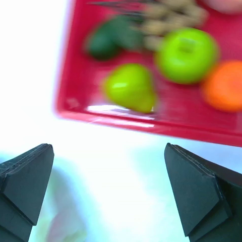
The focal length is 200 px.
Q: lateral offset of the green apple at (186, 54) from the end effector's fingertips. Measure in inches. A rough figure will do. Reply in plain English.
4 inches to the right, approximately.
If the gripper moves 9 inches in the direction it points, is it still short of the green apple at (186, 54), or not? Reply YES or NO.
NO
